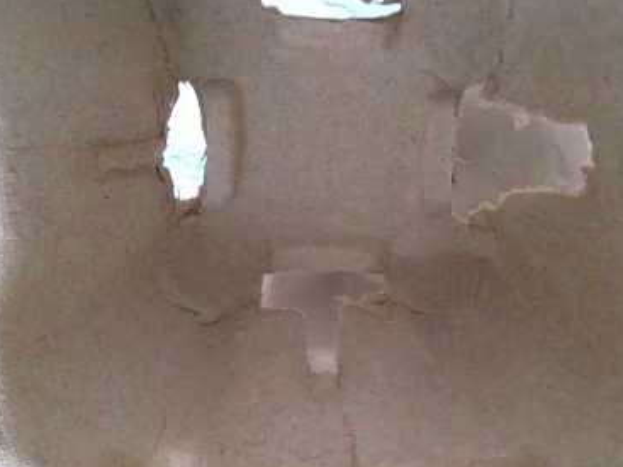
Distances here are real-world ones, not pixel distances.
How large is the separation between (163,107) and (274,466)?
2.16 inches

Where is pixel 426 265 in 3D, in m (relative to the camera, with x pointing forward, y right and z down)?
(0.112, 0.019, 0.006)

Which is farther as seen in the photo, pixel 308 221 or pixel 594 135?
pixel 308 221

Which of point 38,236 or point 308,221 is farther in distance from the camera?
point 308,221

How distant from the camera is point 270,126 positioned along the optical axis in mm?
109

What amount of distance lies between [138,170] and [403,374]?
4.9 cm

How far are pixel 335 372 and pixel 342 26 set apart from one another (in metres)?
0.053

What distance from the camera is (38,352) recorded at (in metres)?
0.085

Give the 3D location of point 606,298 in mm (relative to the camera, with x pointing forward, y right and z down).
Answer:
(86, 38, 8)

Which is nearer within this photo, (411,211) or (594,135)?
(594,135)

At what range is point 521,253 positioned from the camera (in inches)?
3.98

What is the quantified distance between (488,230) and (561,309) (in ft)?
0.063

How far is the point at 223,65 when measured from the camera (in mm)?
105

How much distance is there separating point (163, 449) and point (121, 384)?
11 millimetres

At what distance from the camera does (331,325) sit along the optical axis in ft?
0.353

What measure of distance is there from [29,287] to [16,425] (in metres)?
0.017

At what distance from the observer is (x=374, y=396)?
0.310 ft

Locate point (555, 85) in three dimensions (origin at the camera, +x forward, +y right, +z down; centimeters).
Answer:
(9.3, 3.3, -2.0)

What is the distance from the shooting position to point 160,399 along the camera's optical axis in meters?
0.094

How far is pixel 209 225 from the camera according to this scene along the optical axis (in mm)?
110

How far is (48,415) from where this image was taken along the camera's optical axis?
8.5 centimetres
